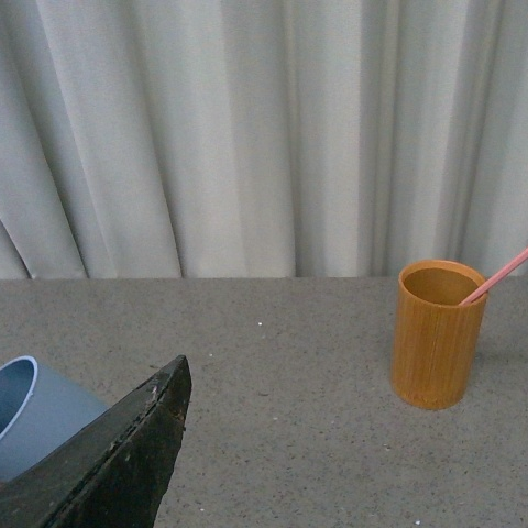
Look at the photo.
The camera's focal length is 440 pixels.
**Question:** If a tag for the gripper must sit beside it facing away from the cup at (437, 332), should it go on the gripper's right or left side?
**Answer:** left

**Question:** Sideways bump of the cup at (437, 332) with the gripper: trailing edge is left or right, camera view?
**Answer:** left

